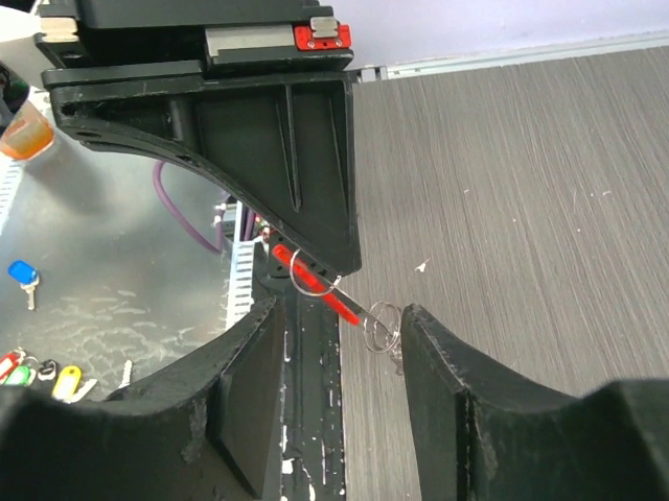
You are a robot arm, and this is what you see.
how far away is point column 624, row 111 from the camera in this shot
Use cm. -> 59.0
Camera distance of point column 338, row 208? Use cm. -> 18.3
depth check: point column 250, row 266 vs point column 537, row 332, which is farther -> point column 250, row 266
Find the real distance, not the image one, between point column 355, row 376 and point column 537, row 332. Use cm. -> 19.6
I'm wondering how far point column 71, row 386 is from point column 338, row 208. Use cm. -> 46.1
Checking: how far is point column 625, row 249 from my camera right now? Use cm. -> 49.5
